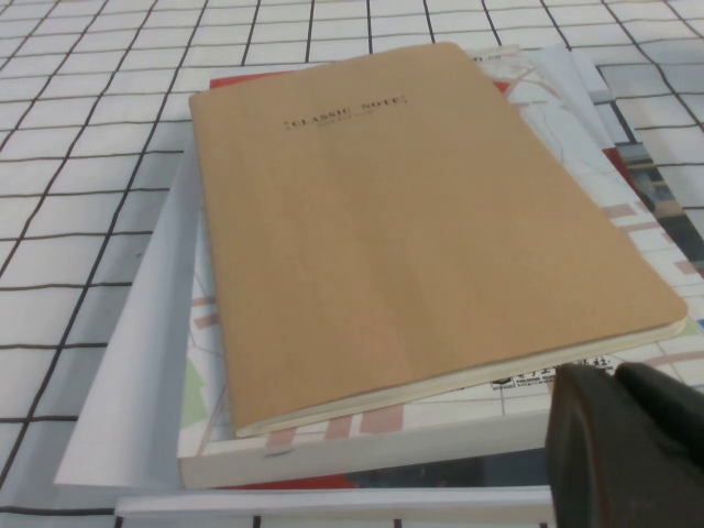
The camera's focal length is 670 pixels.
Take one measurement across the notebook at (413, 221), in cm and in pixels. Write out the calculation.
Physical size ≈ 15.8 cm
Edges: (213, 267), (577, 185)
Size in the image = √((577 - 213)² + (267 - 185)²) = 373 px
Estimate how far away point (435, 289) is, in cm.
24.9
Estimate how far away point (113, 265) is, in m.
0.356
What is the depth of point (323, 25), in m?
0.558
